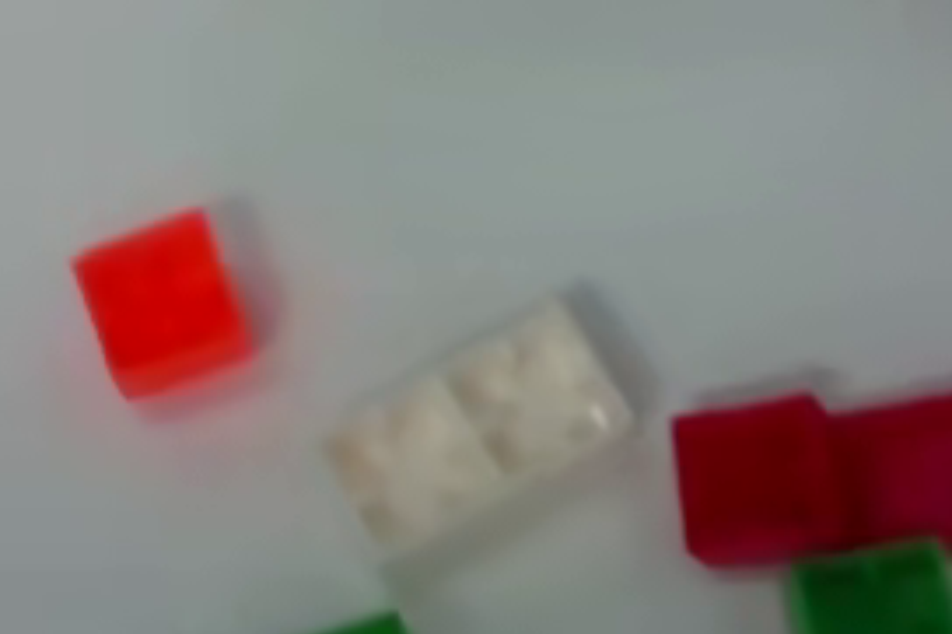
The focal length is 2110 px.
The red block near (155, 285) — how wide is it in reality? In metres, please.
0.016 metres.
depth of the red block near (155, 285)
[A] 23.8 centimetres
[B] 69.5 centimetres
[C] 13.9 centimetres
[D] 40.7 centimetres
[A] 23.8 centimetres
